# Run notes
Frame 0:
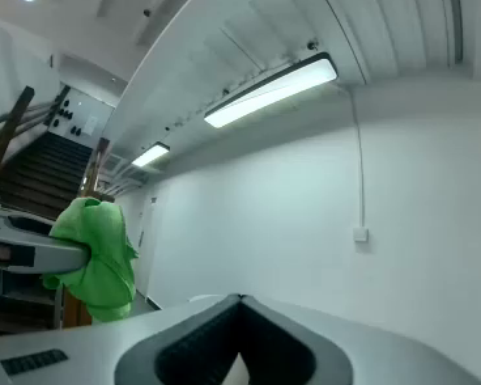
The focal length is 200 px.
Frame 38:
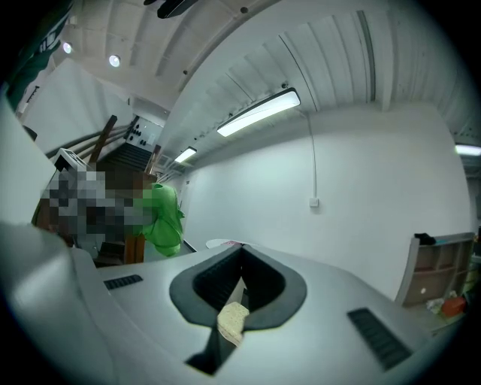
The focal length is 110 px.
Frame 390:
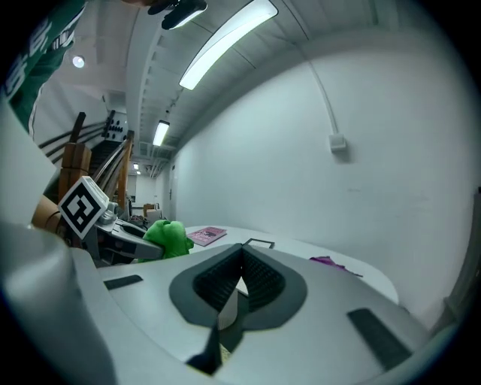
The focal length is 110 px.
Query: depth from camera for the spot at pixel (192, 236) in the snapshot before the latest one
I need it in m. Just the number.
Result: 2.51
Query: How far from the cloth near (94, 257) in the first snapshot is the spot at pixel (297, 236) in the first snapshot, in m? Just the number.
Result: 1.40
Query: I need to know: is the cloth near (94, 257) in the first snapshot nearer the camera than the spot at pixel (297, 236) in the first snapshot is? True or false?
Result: true
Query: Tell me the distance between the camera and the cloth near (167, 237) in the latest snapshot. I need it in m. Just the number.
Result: 0.17
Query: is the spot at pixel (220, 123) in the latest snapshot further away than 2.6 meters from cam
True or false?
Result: false
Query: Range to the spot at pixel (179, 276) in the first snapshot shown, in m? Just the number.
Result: 2.31
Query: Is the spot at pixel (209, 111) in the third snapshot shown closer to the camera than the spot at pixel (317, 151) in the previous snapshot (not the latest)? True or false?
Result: false
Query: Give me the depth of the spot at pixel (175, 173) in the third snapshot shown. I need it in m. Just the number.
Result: 2.78
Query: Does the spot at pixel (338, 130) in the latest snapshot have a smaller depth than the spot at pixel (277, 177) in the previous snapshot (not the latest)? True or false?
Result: true
